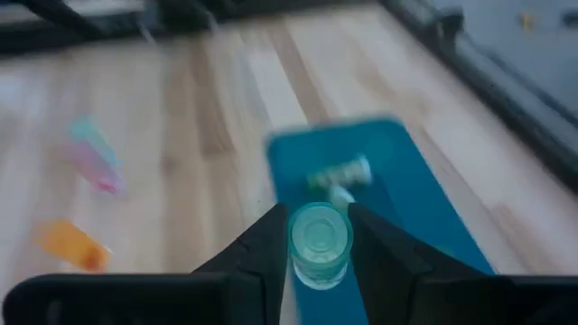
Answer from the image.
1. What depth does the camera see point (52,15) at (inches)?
17.4 inches
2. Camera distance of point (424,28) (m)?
0.461 metres
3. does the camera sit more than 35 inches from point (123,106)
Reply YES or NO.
NO
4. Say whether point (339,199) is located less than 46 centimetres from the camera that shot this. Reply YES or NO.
YES
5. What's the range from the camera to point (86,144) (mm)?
263 millimetres
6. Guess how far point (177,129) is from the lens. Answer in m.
0.356 metres
